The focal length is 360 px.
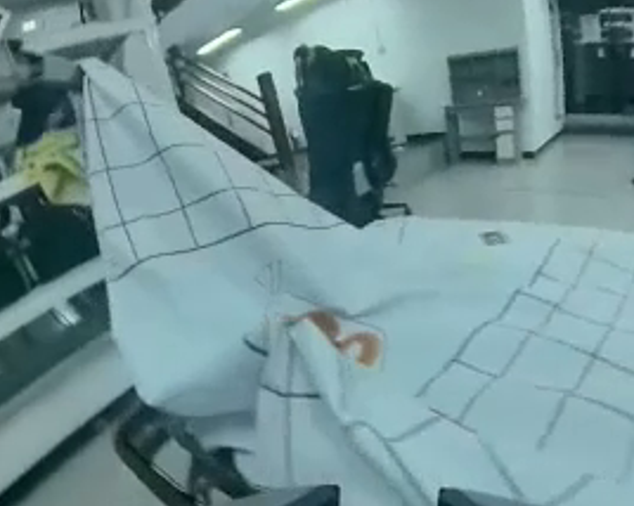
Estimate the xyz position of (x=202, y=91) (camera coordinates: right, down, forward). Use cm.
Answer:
(-178.1, -246.3, 537.2)

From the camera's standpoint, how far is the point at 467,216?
242.0 centimetres

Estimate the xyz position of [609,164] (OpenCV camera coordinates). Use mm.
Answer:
(2886, -1025, 2869)

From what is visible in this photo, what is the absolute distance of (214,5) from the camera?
466.7 cm

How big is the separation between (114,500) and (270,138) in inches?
181.29

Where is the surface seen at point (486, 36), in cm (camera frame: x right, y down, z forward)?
(172.1, -244.9, 340.0)

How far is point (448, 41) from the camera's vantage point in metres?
3.700

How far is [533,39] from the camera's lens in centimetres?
326.5

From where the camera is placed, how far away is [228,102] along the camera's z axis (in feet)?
17.128

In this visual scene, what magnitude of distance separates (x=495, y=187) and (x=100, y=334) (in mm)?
3028

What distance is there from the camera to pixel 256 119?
5.015m

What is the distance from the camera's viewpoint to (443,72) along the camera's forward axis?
12.760 feet

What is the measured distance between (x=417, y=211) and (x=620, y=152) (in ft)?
9.163

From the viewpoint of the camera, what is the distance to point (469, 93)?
375.8 centimetres

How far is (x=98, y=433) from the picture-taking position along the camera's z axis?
4.289 feet

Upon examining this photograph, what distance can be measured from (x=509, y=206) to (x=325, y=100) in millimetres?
1702
